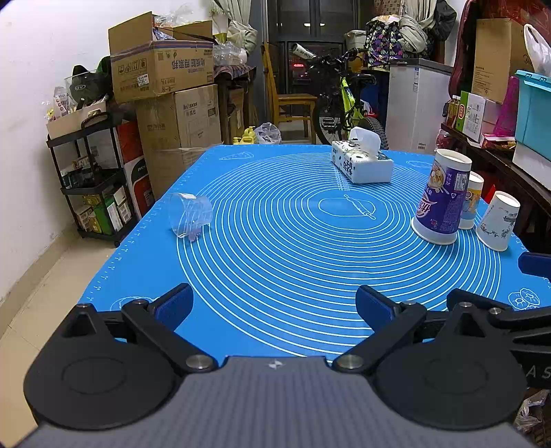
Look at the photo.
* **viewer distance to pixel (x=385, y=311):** 101 millimeters
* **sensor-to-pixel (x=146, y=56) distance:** 717 millimeters
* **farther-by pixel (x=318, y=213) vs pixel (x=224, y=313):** 150 millimeters
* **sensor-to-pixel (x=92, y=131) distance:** 779 millimeters
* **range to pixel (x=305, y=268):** 293 millimeters
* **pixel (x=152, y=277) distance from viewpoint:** 281 millimeters
